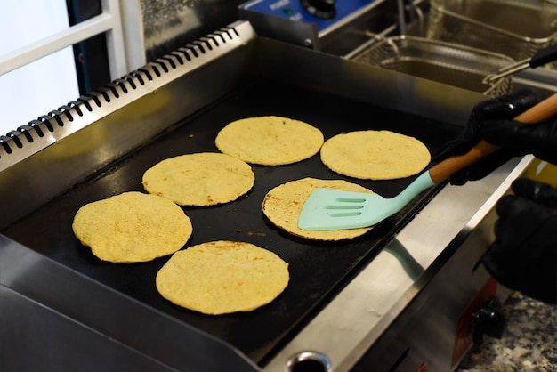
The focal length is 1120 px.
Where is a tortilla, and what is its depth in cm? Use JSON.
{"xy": [223, 278], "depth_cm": 109.4}
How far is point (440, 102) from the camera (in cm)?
134.1
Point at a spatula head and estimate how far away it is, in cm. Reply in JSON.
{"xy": [343, 210], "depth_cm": 117.9}
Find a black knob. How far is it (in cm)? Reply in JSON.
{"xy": [488, 320], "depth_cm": 120.1}
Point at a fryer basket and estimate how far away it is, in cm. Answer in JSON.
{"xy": [439, 61], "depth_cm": 151.6}
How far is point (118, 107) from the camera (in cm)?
126.6
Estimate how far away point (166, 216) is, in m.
1.183
